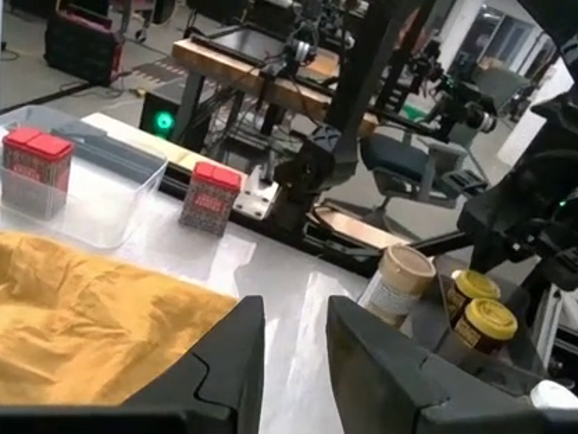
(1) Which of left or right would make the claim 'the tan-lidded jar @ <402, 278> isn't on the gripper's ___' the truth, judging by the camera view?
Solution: Left
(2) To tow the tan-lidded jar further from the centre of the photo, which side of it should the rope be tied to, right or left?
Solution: Right
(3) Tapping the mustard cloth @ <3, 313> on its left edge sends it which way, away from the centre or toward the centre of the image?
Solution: Toward the centre
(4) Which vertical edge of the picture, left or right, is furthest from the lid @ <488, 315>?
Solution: Left
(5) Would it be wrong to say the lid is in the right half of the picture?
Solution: No
